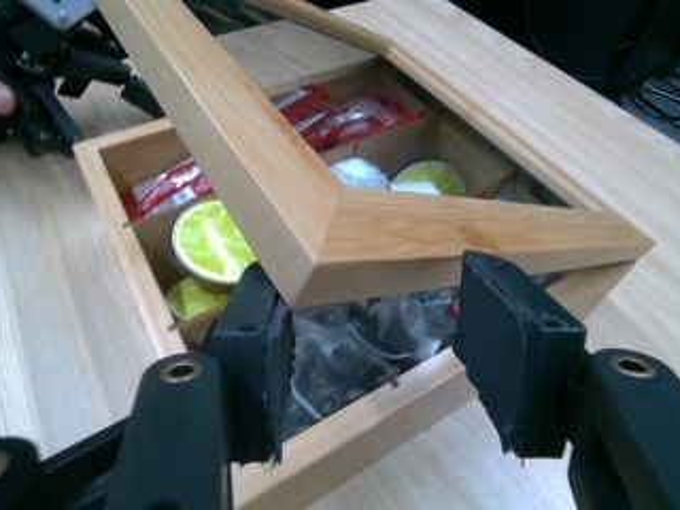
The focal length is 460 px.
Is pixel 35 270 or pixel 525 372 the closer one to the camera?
pixel 525 372

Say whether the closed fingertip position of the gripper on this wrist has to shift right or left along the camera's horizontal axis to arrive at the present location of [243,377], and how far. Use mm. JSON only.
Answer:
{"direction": "left", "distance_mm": 23}

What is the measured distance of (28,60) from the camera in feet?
0.993

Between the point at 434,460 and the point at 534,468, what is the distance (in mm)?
53

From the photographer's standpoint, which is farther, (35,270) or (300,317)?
(35,270)

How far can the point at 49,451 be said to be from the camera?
0.235 meters

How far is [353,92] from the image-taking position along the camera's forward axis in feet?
1.125

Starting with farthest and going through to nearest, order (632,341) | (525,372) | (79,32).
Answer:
(79,32)
(632,341)
(525,372)

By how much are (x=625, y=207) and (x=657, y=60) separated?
5.244ft

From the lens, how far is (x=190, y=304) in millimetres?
237

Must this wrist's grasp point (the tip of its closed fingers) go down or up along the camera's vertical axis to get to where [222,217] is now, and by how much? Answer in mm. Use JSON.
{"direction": "up", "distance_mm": 26}

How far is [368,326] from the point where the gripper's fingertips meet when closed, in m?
0.118

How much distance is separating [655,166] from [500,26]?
1401 mm

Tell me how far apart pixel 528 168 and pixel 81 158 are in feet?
0.854

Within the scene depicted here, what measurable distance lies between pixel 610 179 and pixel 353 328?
294 millimetres

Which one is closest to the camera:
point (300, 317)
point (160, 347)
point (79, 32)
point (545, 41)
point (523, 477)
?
point (160, 347)

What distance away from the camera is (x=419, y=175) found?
29.2 cm

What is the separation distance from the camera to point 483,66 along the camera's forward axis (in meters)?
0.491

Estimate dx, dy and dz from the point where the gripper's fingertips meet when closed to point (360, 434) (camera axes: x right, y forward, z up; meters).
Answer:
(0.000, 0.066, -0.063)

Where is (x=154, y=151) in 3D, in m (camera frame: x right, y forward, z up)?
(-0.118, 0.291, 0.065)

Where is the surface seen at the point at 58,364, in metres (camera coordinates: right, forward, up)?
(-0.163, 0.264, -0.063)

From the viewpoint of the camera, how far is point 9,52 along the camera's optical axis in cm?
30.1

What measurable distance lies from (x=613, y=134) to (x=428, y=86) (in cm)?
22.3

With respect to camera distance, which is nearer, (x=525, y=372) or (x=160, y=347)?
(x=525, y=372)

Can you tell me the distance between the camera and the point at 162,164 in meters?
0.301

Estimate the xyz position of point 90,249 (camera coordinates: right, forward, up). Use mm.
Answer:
(-172, 315, 4)

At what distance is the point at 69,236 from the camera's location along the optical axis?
32.2 cm
